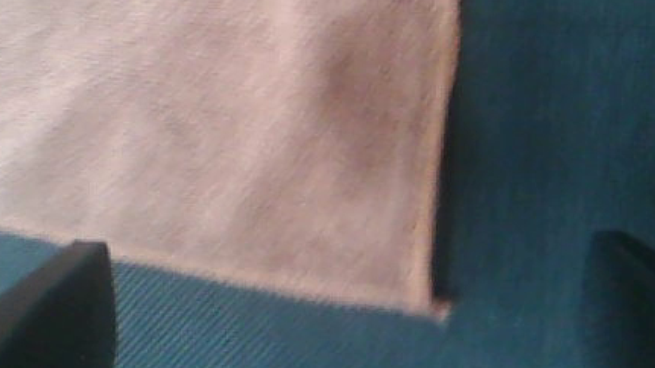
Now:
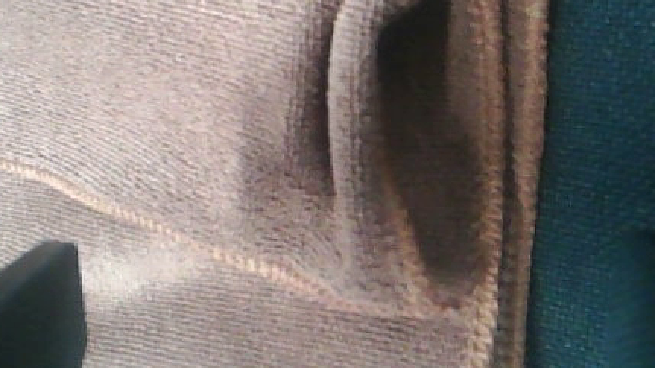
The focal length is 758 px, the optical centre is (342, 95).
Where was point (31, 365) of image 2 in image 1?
on the gripper
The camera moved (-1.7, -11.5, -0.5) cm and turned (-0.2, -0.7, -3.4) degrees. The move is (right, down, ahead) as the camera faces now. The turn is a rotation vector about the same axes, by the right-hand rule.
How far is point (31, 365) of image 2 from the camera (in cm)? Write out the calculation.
In image 1: it moves with the camera, so can't triangulate
Estimated depth ~ 10.1 cm
